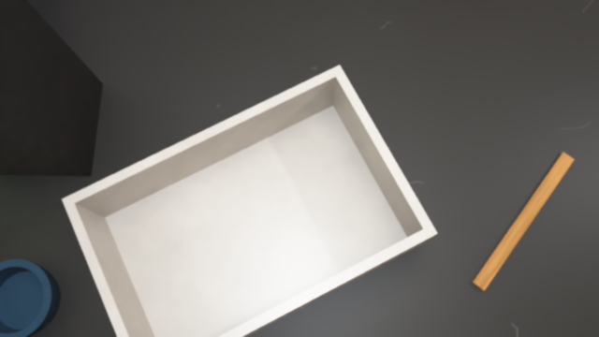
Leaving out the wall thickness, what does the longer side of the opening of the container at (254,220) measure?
16.9 centimetres.
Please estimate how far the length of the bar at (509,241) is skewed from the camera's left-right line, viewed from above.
52 deg.
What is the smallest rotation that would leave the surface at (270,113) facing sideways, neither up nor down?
1 deg.
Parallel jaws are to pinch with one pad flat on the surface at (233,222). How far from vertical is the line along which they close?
0 deg.
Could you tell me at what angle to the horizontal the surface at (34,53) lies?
90 deg.
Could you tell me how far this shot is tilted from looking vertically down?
15 deg.
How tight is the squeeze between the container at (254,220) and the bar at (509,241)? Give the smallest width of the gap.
3.9 centimetres.
